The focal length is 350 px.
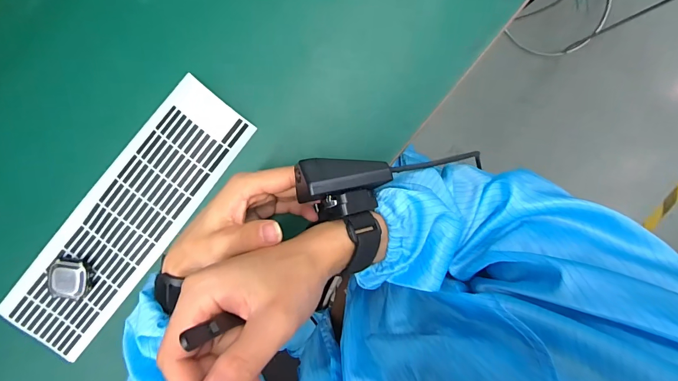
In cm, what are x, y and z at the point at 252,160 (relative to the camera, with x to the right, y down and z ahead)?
(-9.1, -3.2, 35.9)

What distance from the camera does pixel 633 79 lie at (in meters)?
1.056

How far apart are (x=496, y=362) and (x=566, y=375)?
0.042 m

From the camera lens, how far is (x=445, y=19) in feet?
1.143

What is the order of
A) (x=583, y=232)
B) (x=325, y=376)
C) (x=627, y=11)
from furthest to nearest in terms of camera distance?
(x=627, y=11), (x=325, y=376), (x=583, y=232)

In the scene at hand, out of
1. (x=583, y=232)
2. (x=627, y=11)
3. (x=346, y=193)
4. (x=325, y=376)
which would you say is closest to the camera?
(x=346, y=193)

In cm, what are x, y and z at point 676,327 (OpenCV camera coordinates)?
(18.3, 7.4, 18.7)

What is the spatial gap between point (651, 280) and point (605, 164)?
1135 millimetres

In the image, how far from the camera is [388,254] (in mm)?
278

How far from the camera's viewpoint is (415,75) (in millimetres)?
349

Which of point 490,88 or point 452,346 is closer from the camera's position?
point 452,346

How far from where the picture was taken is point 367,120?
35.8 centimetres

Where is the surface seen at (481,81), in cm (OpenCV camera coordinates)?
(44.9, -34.5, 109.0)

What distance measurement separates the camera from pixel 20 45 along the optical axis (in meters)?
0.334

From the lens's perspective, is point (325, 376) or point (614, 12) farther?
point (614, 12)

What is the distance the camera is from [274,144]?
1.184ft

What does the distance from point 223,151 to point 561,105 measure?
1.166 meters

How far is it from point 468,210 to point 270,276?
179 millimetres

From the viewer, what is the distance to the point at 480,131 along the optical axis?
1.137m

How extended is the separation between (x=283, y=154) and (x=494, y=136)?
97.7 cm

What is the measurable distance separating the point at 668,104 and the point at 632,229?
1.145m

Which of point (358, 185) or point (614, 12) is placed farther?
point (614, 12)

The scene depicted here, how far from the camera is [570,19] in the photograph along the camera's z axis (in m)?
1.118
